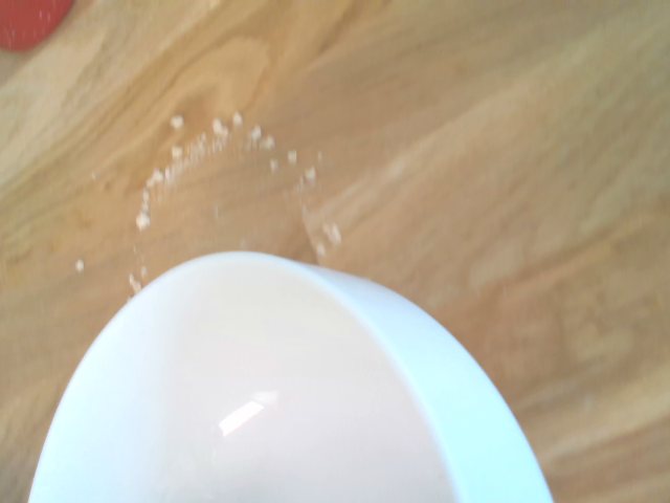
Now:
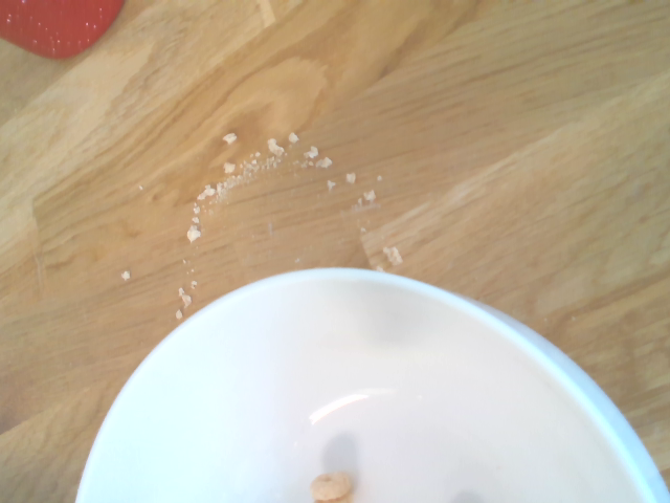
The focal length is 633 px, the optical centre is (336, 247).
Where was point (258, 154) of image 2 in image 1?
[204, 136]
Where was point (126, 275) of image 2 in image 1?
[80, 265]
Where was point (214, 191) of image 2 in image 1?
[162, 176]
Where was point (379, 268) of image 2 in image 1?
[319, 248]
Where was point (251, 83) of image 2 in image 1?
[197, 66]
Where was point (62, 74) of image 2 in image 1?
[21, 68]
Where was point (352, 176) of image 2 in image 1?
[293, 155]
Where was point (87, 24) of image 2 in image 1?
[41, 17]
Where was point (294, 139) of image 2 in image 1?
[239, 120]
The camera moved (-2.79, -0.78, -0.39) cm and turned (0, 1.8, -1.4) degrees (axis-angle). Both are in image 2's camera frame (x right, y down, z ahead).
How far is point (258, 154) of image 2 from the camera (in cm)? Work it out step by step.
In image 1: (204, 136)
Lens distortion: small
Without the rotation = (204, 136) rotated by (0, -1.8, 1.4) degrees = (186, 132)
Parallax in x = 186 − 258 = -72 px
Pixels from centre = 186 − 336 = -150 px
Depth = (focal length × move right − pixels from centre × move ahead) ÷ parallax = (633 × (-2.79) − (-150) × (-0.39)) ÷ (-72) = (-1766.07 − 58.5) ÷ (-72) = -1824.57 ÷ (-72) = 25.3 cm
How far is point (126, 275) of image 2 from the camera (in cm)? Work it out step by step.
In image 1: (80, 265)
Lens distortion: small
Without the rotation = (80, 265) rotated by (0, -1.8, 1.4) degrees = (56, 259)
Parallax in x = 56 − 126 = -70 px
Pixels from centre = 56 − 336 = -280 px
Depth = (focal length × move right − pixels from centre × move ahead) ÷ parallax = (633 × (-2.79) − (-280) × (-0.39)) ÷ (-70) = (-1766.07 − 109.2) ÷ (-70) = -1875.27 ÷ (-70) = 26.8 cm
